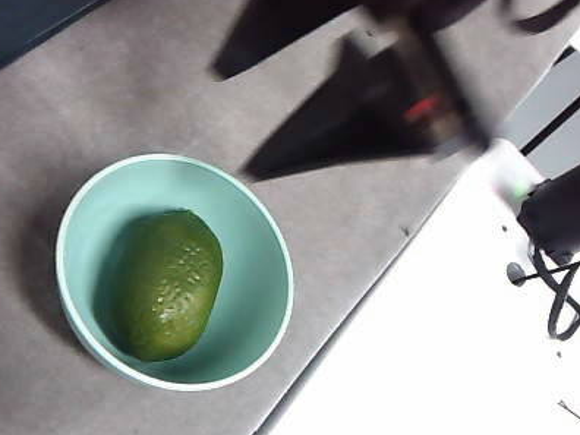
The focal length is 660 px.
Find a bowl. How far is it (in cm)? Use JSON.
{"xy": [273, 273], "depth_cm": 35.5}
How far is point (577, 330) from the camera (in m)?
0.523
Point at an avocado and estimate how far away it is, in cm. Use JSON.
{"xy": [167, 281], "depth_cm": 32.1}
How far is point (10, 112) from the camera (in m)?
0.362
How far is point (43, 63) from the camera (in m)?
0.379
